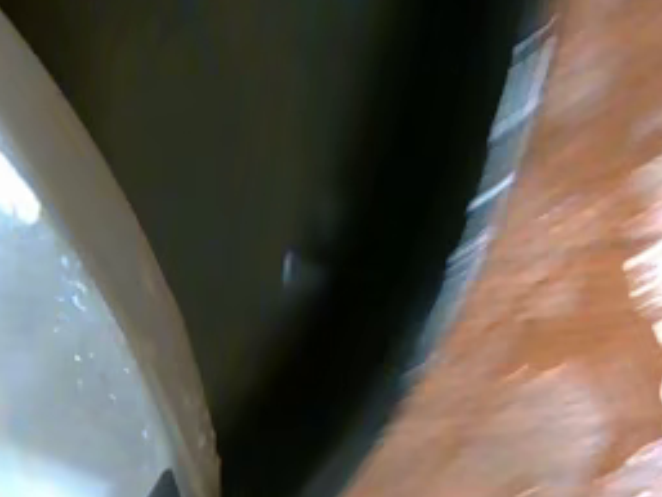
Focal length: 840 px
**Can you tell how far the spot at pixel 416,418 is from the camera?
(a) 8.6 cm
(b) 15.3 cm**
b

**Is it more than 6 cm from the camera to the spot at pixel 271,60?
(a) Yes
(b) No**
a

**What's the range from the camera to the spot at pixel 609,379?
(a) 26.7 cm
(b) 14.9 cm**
b

